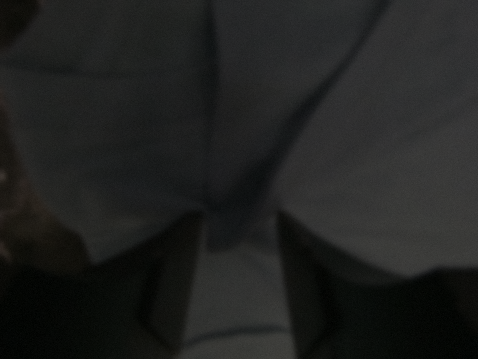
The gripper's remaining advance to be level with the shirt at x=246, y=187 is 2.0cm.
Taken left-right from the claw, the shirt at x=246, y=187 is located 0.5cm right.
